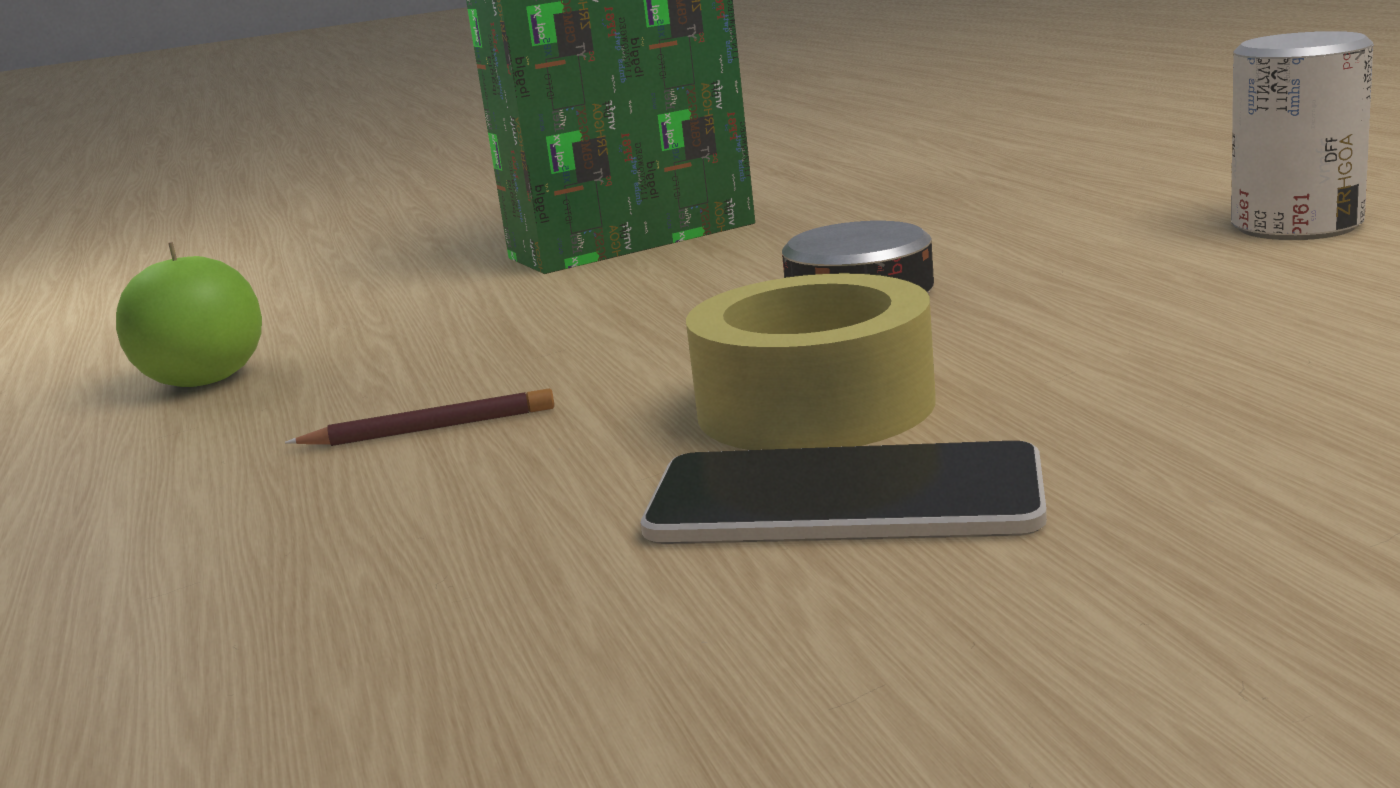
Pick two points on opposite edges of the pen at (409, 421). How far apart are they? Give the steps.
True size: about 12.9 cm
Endpoints: (285, 442), (553, 398)
Size in the image = sqrt((553 - 285)^2 + (442 - 398)^2) = 272 px
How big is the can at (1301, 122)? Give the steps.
True size: about 11.8 cm
Endpoints: (1299, 239), (1303, 32)
Size in the image = sqrt((1303 - 1299)^2 + (239 - 32)^2) = 207 px
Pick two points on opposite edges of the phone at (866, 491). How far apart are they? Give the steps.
True size: about 14.9 cm
Endpoints: (652, 496), (1043, 487)
Size in the image = sqrt((1043 - 652)^2 + (496 - 487)^2) = 391 px
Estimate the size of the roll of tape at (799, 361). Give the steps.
True size: about 10.5 cm
Endpoints: (692, 368), (932, 354)
Size in the image = sqrt((932 - 692)^2 + (368 - 354)^2) = 240 px
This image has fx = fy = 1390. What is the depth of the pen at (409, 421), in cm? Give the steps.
Distance from the camera = focal length * true size / size in the image = 1390 * 12.9 / 272 = 65.9 cm
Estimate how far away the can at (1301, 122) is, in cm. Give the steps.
Distance from the camera = focal length * true size / size in the image = 1390 * 11.8 / 207 = 79.2 cm
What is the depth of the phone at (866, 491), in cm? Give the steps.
Distance from the camera = focal length * true size / size in the image = 1390 * 14.9 / 391 = 53.0 cm
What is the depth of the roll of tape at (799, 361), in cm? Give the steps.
Distance from the camera = focal length * true size / size in the image = 1390 * 10.5 / 240 = 60.8 cm
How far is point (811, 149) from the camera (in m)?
1.262
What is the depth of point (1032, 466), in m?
0.535
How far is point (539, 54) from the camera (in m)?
0.899
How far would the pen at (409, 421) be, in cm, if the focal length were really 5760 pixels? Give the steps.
Distance from the camera = focal length * true size / size in the image = 5760 * 12.9 / 272 = 273.2 cm
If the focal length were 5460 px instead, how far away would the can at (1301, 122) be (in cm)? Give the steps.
Distance from the camera = focal length * true size / size in the image = 5460 * 11.8 / 207 = 311.2 cm
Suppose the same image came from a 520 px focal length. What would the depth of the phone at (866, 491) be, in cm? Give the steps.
Distance from the camera = focal length * true size / size in the image = 520 * 14.9 / 391 = 19.8 cm
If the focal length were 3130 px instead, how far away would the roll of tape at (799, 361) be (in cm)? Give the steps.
Distance from the camera = focal length * true size / size in the image = 3130 * 10.5 / 240 = 136.9 cm
